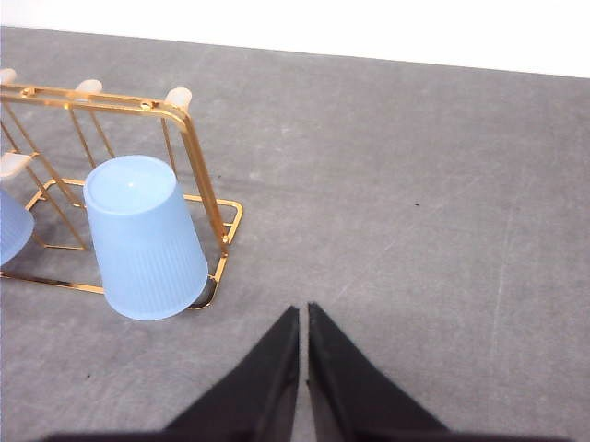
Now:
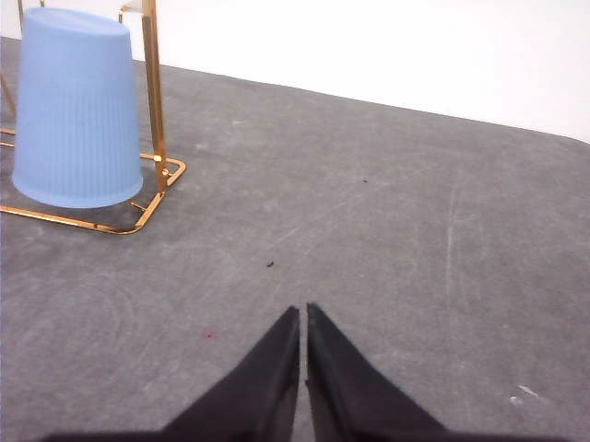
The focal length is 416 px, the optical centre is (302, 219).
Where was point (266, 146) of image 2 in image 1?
[317, 164]
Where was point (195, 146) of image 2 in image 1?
[249, 177]
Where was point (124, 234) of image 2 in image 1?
[200, 309]
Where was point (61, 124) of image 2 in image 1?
[135, 273]
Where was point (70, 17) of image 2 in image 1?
[123, 183]
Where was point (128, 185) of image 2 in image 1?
[197, 286]
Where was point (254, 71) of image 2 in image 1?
[300, 42]
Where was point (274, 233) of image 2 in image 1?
[327, 293]
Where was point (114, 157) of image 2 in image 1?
[182, 277]
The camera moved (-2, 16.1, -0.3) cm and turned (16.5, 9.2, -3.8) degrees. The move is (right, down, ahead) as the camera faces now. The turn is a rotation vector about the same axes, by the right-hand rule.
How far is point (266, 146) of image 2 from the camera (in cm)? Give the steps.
Same point in image 1: (317, 164)
Lens distortion: small
Corrected for the turn = (317, 164) rotated by (-16.5, -9.2, 3.8) degrees = (249, 284)
Disparity in y = 284 − 146 = 138 px
Pixels from centre = 284 − 219 = 65 px
Depth = (focal length × move down − pixels from centre × move ahead) / disparity = (416 × 16.1 − 65 × (-0.3)) / 138 = (6697.6 − (-19.5)) / 138 = 6717.1 / 138 = 48.7 cm
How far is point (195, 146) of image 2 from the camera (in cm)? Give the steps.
Same point in image 1: (249, 177)
Lens distortion: small
Corrected for the turn = (249, 177) rotated by (-16.5, -9.2, 3.8) degrees = (177, 293)
Disparity in y = 293 − 146 = 147 px
Pixels from centre = 293 − 219 = 74 px
Depth = (focal length × move down − pixels from centre × move ahead) / disparity = (416 × 16.1 − 74 × (-0.3)) / 147 = (6697.6 − (-22.2)) / 147 = 6719.8 / 147 = 45.7 cm
